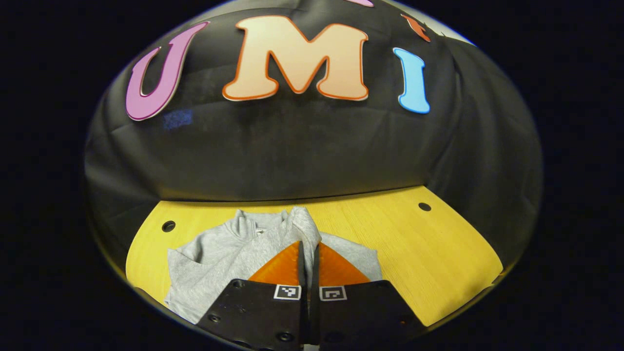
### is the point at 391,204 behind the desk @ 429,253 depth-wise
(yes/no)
Yes.

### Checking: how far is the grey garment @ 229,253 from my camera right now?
~283 millimeters.

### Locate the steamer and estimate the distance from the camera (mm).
I can't tell, because I don't see any steamer.

